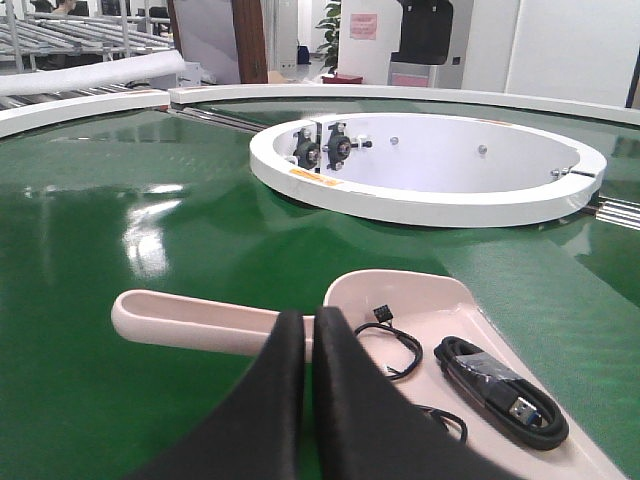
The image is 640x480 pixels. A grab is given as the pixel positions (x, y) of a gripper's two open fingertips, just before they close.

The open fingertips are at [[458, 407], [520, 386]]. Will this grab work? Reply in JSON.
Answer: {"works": true}

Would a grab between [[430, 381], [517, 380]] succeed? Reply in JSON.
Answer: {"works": true}

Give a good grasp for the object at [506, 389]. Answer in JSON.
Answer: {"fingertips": [[419, 383], [497, 355]]}

